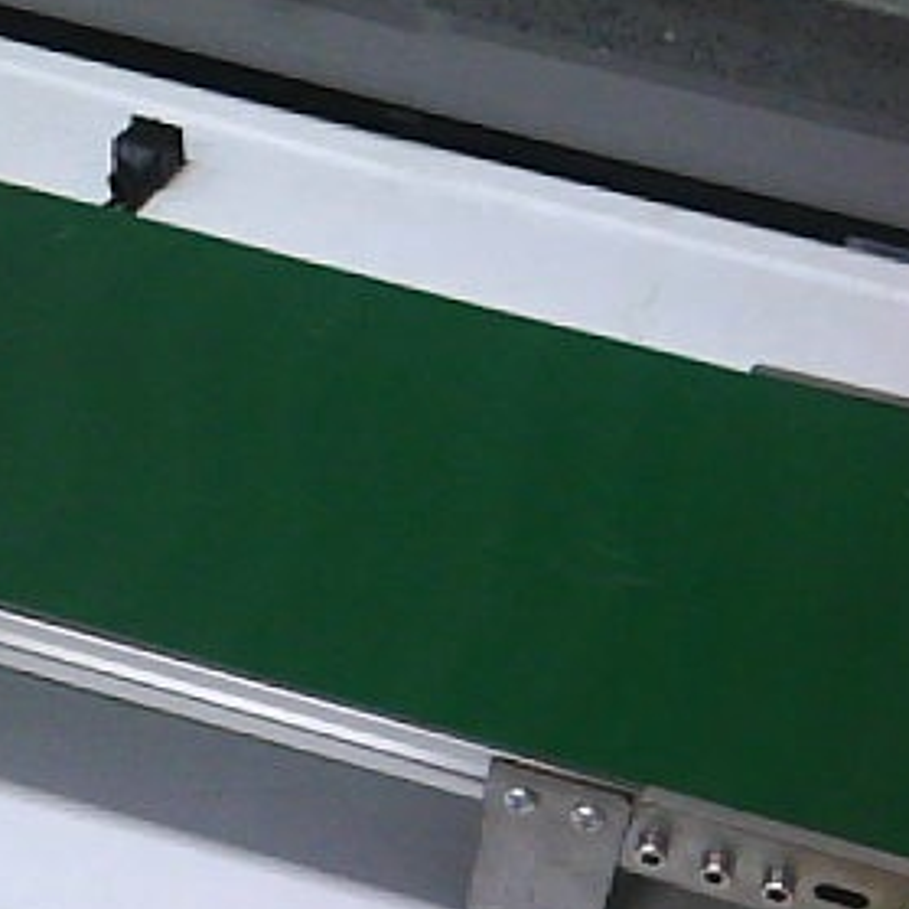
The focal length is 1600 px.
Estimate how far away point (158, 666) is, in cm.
36.4
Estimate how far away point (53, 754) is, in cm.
42.9
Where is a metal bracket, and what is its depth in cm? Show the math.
Location: (552, 825)
Edge pixels: (480, 840), (615, 877)
Apparent span = √((615 - 480)² + (877 - 840)²) = 140 px
Real span ≈ 3.3 cm
Depth = focal length × real span / apparent span = 1600 × 3.3 / 140 = 37.7 cm
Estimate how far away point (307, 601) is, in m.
0.377
